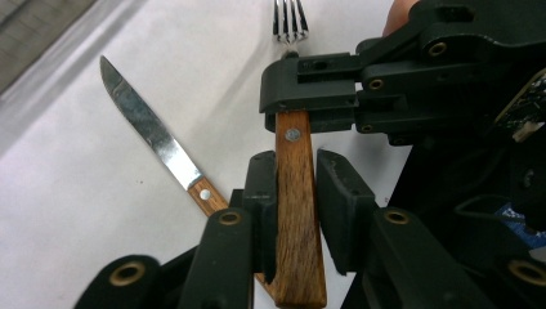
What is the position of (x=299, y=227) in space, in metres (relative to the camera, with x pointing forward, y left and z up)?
(0.082, -0.008, -0.021)

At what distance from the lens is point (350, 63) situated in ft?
0.306

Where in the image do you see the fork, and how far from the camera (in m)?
[296, 213], 0.084 m

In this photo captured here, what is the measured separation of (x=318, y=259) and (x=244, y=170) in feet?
0.350

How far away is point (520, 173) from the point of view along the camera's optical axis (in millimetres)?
117

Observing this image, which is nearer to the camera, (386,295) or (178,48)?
(386,295)

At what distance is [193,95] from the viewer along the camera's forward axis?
18.6 centimetres

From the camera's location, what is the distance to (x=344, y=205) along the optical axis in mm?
72

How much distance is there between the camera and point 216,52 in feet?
0.646

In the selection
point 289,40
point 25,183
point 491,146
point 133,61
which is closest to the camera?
point 491,146

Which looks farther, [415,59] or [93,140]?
[93,140]

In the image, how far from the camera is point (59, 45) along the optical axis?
0.595ft

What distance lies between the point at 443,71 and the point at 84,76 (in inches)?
7.85

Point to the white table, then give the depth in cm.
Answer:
(77,213), 15.7 cm

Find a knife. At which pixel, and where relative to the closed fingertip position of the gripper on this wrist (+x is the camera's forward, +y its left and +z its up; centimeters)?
[155,140], offset (5.7, 8.2, 1.6)

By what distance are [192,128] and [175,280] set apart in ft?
0.420

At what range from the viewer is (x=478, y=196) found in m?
0.194

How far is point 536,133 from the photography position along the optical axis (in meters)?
0.115

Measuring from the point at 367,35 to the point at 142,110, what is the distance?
176mm

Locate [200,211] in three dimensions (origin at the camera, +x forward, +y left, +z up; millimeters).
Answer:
(167, 43, -34)
